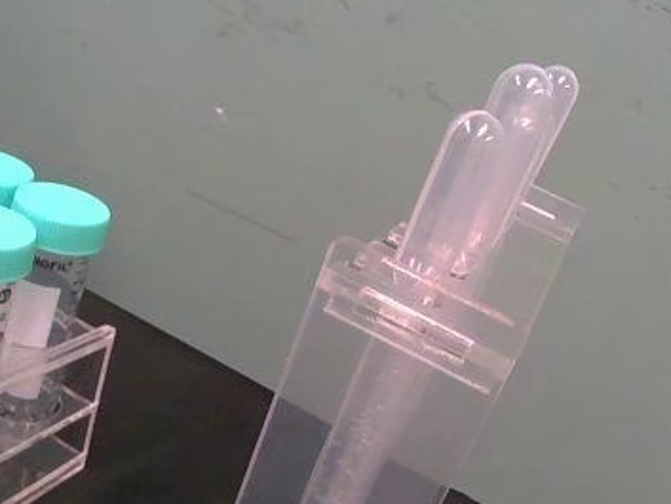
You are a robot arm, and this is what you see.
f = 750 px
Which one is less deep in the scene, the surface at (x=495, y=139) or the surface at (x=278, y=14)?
the surface at (x=495, y=139)
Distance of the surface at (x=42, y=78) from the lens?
790 mm
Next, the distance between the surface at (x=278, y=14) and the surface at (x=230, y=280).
262 mm
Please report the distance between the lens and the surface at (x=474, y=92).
630 mm
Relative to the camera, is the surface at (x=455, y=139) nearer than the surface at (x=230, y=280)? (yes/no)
yes
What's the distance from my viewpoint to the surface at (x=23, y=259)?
252 mm
